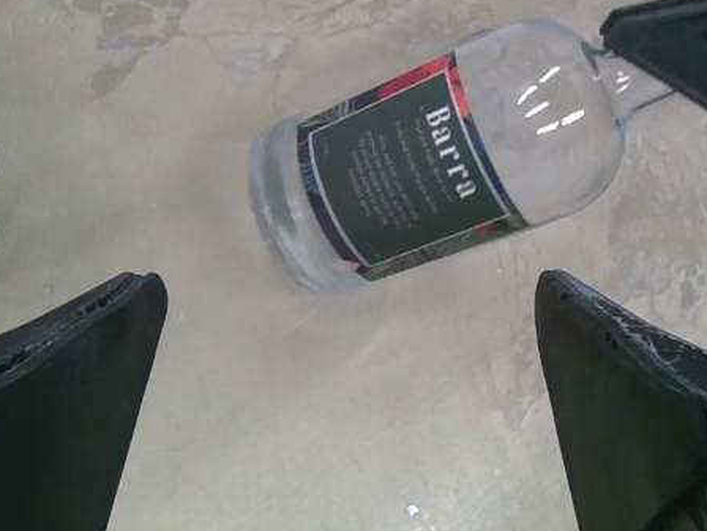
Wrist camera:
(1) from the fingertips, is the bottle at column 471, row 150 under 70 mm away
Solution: no
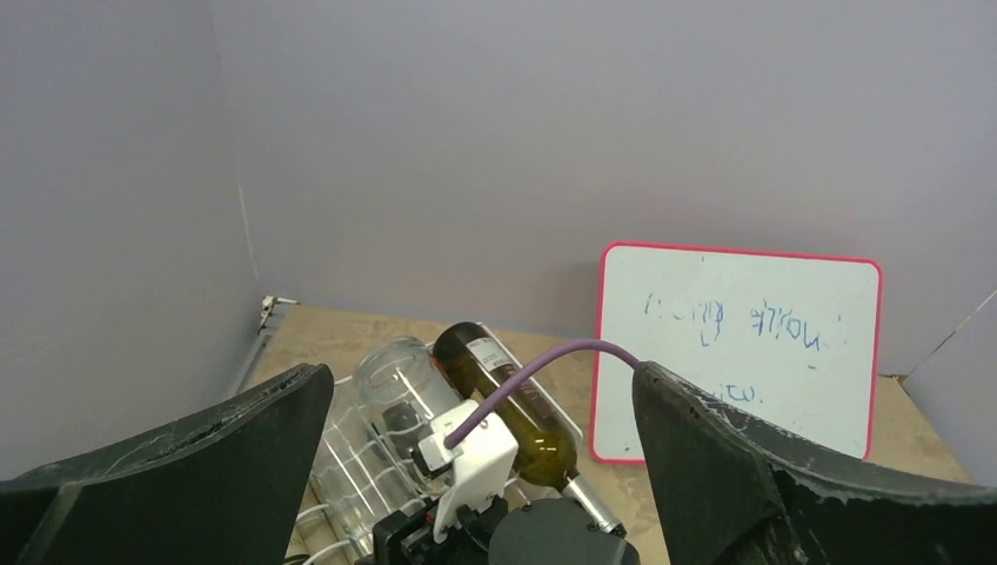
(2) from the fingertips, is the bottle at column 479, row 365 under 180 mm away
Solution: no
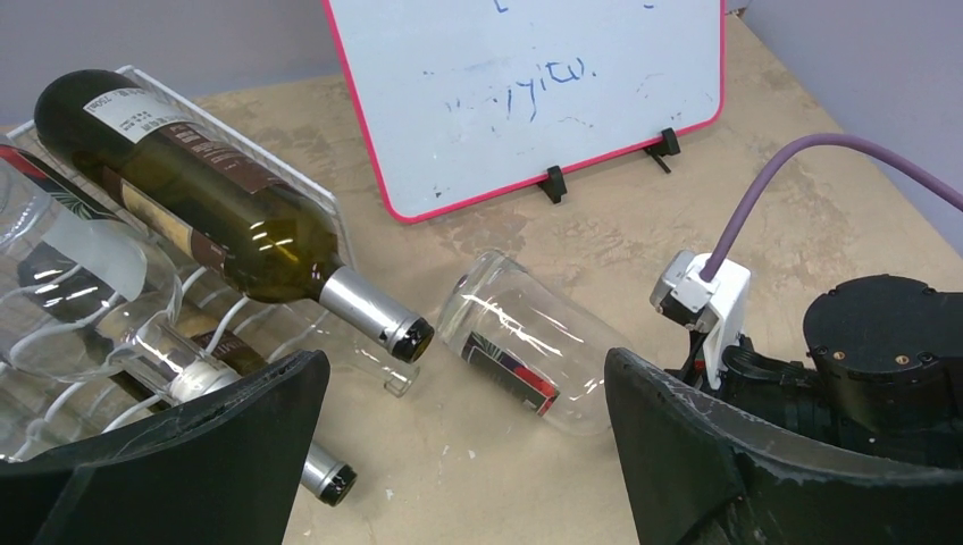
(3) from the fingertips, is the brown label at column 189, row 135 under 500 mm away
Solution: yes
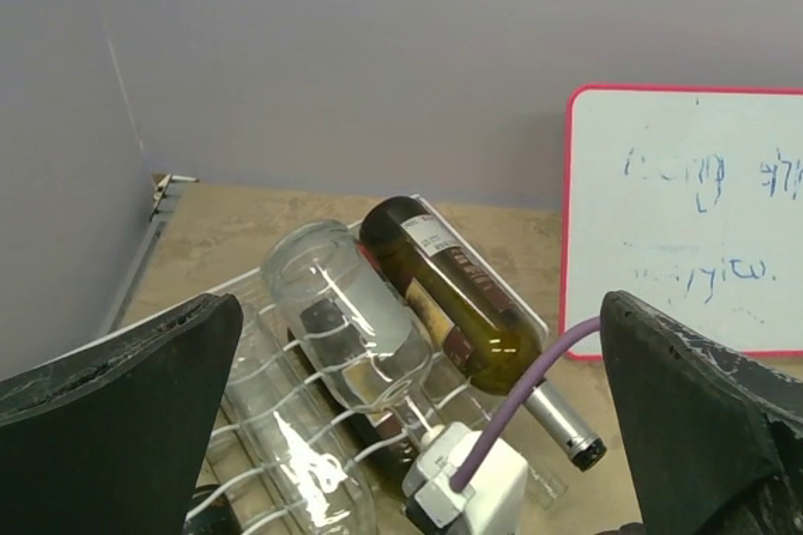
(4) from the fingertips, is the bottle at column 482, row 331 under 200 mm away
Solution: no
